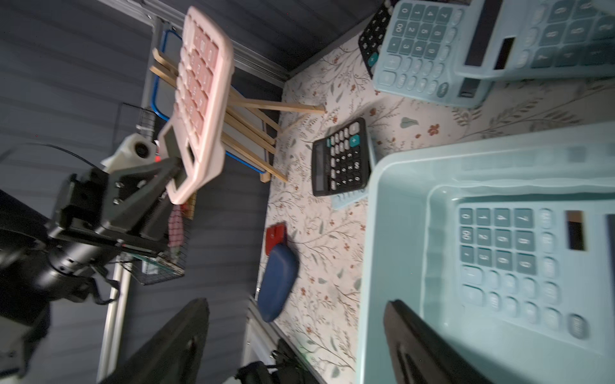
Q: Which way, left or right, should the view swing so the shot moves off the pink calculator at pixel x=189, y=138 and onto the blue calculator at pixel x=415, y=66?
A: Right
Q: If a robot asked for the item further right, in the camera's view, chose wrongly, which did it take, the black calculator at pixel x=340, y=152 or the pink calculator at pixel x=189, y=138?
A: The pink calculator
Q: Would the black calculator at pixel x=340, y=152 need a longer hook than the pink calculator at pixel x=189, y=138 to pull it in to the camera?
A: Yes
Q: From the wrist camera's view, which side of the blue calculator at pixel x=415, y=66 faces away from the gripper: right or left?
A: Right
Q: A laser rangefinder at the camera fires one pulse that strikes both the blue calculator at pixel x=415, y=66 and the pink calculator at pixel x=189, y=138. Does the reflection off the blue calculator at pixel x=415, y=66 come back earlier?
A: No
